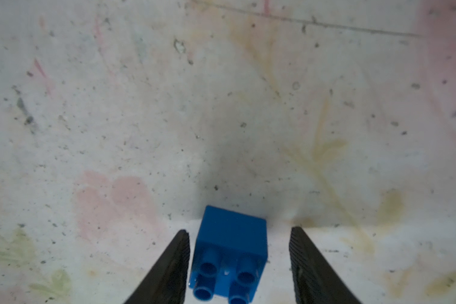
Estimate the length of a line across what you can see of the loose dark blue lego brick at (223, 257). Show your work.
True size ≈ 3.1 cm
Edge pixels: (194, 250), (264, 267)
Size in the image = √((264 − 194)² + (267 − 250)²) = 72 px
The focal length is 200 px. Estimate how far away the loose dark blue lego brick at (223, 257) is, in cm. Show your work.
Depth = focal length × true size ÷ size in the image = 200 × 3.1 ÷ 72 = 8.6 cm
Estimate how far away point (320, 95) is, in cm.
8.1
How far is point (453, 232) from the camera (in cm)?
9.7
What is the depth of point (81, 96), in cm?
8.9
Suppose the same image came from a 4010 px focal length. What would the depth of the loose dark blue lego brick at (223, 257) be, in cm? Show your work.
Depth = focal length × true size ÷ size in the image = 4010 × 3.1 ÷ 72 = 172.7 cm
